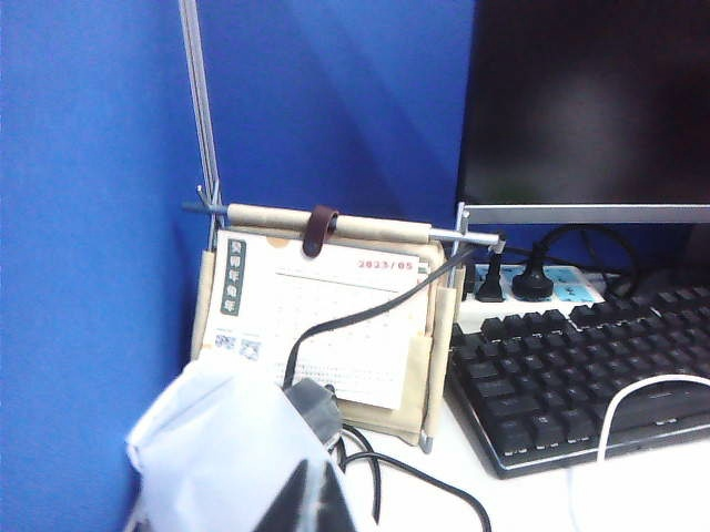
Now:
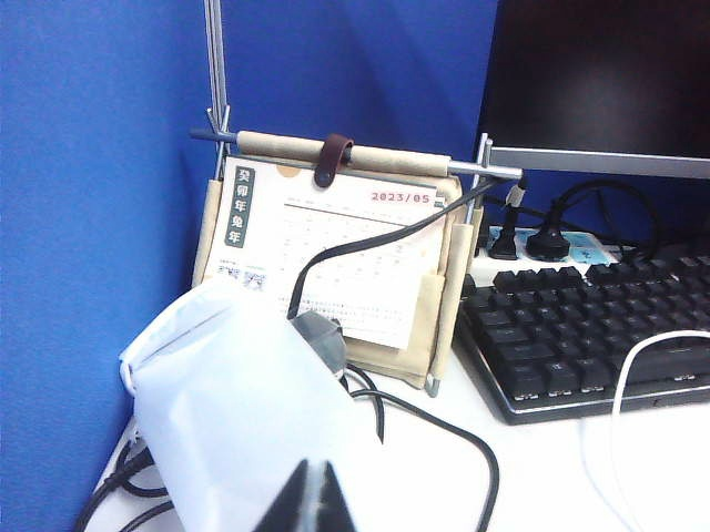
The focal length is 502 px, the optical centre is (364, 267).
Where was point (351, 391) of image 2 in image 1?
[348, 455]
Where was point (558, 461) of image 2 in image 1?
[547, 515]
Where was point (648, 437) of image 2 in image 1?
[633, 483]
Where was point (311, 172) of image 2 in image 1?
[299, 242]
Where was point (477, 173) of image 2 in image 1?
[457, 240]
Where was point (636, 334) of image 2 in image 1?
[618, 379]
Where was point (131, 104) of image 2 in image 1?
[125, 198]
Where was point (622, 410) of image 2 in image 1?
[608, 457]
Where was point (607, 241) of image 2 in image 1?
[591, 269]
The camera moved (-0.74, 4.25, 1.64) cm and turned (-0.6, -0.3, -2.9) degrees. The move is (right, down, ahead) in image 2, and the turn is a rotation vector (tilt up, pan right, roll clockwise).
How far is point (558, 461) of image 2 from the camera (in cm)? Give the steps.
In image 1: (547, 515)
Lens distortion: small
Without the rotation = (547, 515) rotated by (0.6, 0.3, 2.9) degrees = (536, 518)
Disparity in y = 518 - 461 = 57 px
Pixels from centre = 518 - 267 = 251 px
Depth = (focal length * move down - pixels from centre * move ahead) / disparity = (502 * 4.25 - 251 * 1.64) / 57 = (2133.5 - 411.64) / 57 = 1721.86 / 57 = 30.2 cm
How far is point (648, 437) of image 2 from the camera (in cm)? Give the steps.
In image 1: (633, 483)
Lens distortion: small
Without the rotation = (633, 483) rotated by (0.6, 0.3, 2.9) degrees = (624, 491)
Disparity in y = 491 - 437 = 54 px
Pixels from centre = 491 - 267 = 224 px
Depth = (focal length * move down - pixels from centre * move ahead) / disparity = (502 * 4.25 - 224 * 1.64) / 54 = (2133.5 - 367.36) / 54 = 1766.14 / 54 = 32.7 cm
